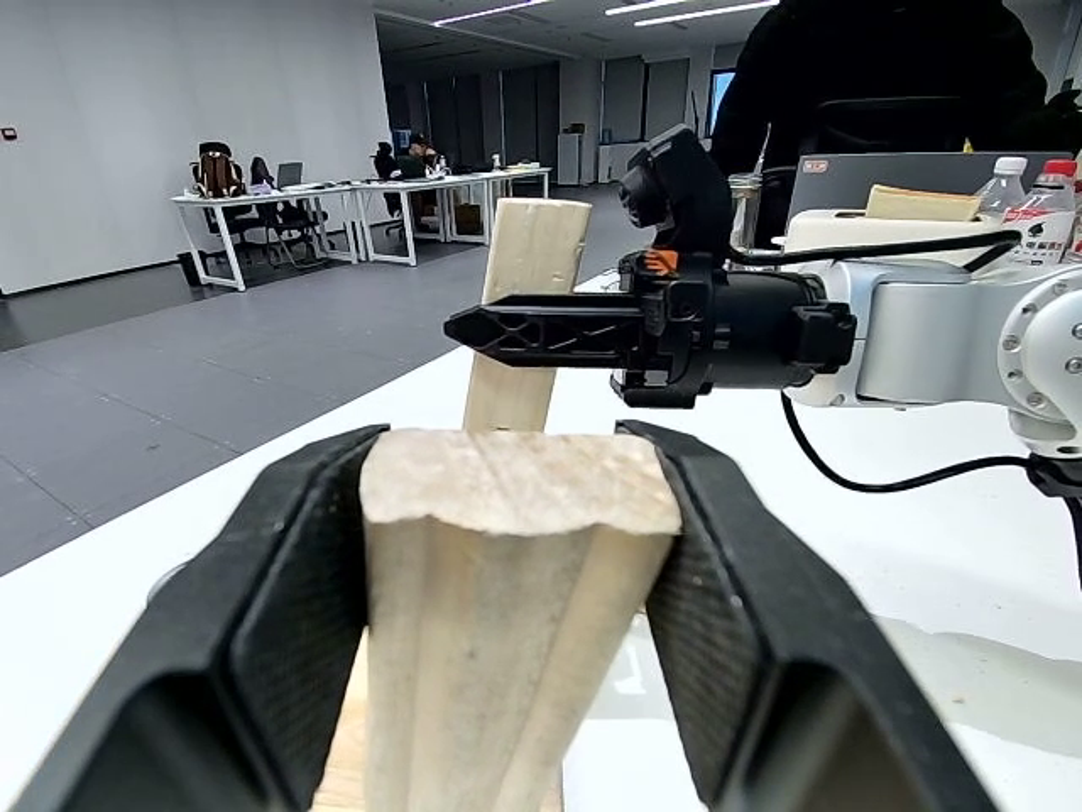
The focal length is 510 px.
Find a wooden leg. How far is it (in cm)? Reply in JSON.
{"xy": [516, 545], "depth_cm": 6.5}
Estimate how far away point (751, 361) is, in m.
0.21
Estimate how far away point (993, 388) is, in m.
0.21
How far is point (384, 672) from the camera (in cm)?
8.1
